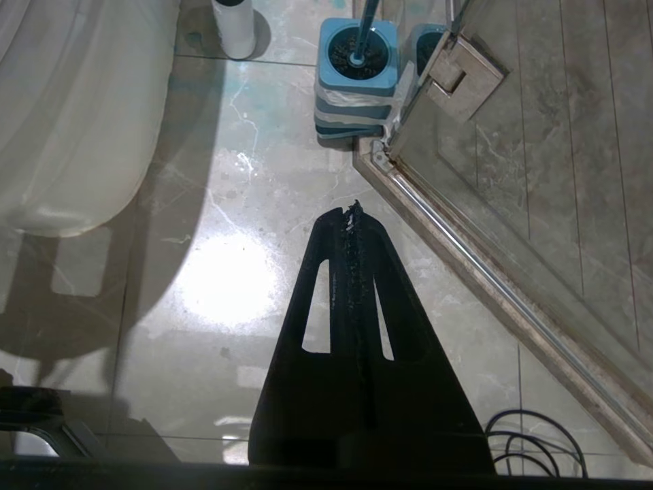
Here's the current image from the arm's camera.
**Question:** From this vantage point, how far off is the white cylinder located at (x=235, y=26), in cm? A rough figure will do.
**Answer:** 66 centimeters

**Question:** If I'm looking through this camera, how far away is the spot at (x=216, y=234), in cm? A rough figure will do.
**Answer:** 66 centimeters

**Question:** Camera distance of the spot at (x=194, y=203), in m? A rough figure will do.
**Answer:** 0.67 meters

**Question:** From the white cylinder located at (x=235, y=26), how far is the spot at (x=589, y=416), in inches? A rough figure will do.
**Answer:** 30 inches

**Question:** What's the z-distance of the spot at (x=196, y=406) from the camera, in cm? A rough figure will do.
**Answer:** 60 centimeters

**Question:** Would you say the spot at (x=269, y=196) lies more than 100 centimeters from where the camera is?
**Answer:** no

